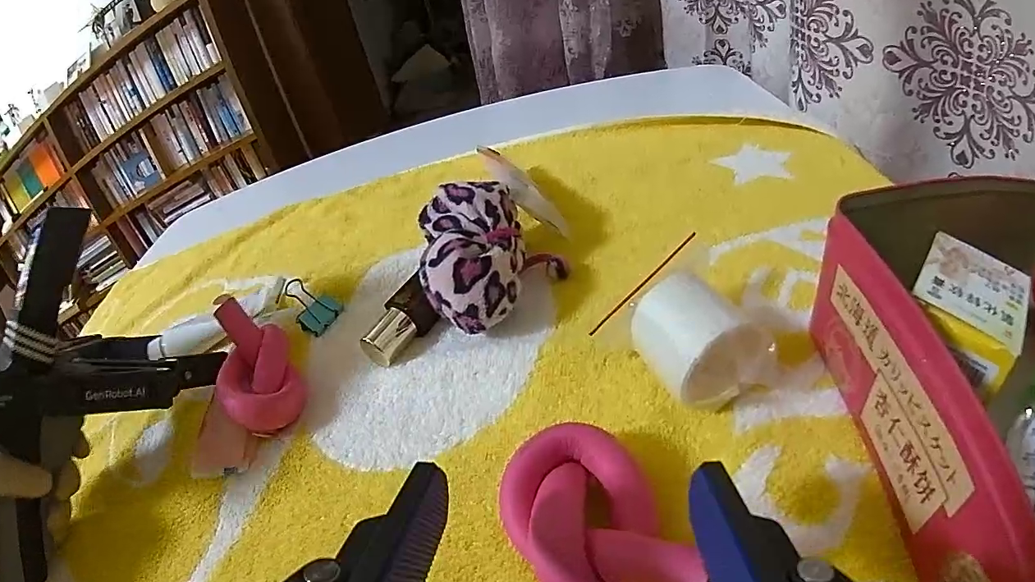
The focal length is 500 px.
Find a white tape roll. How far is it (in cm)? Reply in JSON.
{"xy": [693, 337], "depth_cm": 16.1}
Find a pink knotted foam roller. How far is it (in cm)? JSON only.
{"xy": [578, 522], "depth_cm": 13.7}
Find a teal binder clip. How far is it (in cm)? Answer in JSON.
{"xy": [321, 313], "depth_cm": 26.6}
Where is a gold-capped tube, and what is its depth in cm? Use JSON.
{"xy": [397, 333], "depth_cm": 22.9}
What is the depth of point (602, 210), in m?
0.292
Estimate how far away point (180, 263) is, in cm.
40.8
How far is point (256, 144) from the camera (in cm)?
124.1
